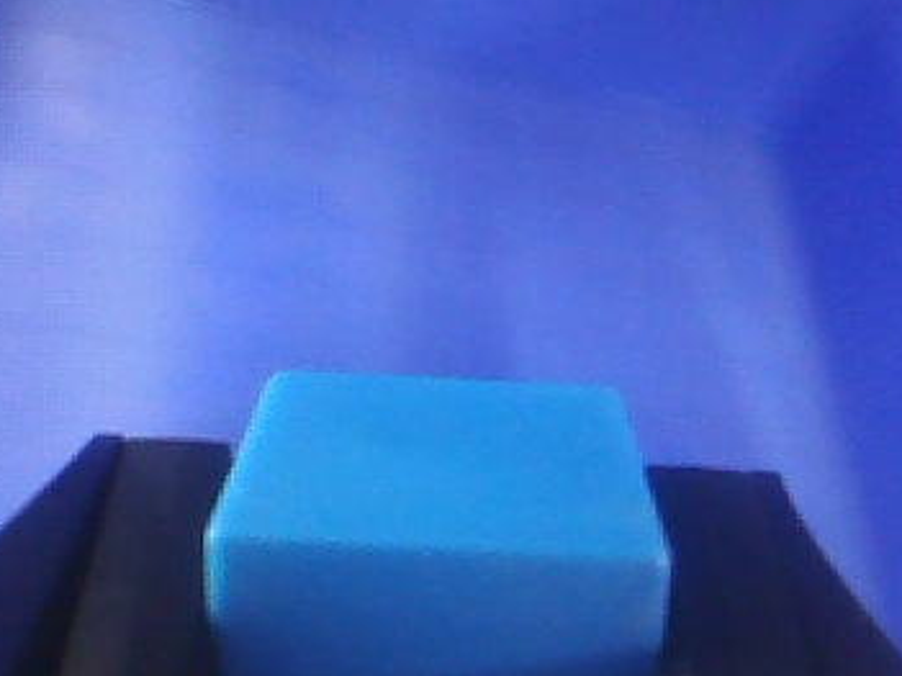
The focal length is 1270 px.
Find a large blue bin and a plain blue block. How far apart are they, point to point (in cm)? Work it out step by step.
Large blue bin: pixel (386, 127), depth ≈ 44.2 cm
Plain blue block: pixel (435, 589), depth ≈ 9.2 cm
Gap in the image plane ≈ 7.4 cm
Depth gap = 44.2 - 9.2 = 35.0 cm
Straight-line distance = √(gap in the image plane² + depth gap²) = √(7.4² + 35.0²) = 35.8 cm
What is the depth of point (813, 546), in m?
0.10
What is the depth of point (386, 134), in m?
0.44
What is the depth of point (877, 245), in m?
0.39
